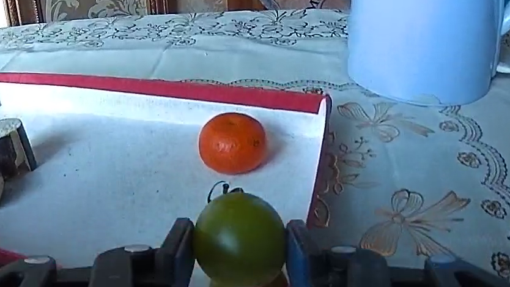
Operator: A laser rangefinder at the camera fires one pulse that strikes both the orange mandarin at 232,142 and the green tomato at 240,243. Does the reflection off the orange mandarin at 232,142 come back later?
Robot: yes
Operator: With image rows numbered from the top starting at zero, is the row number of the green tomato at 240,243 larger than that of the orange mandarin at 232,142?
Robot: yes
